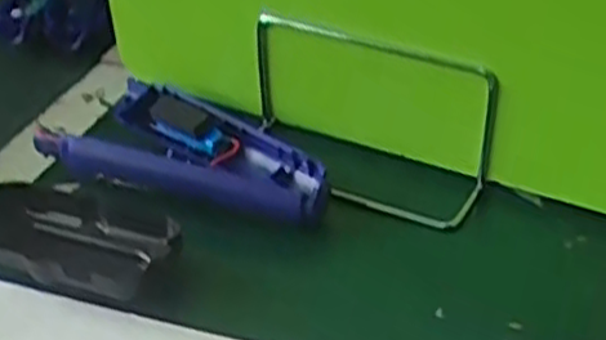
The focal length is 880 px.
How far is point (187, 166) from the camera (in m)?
0.503
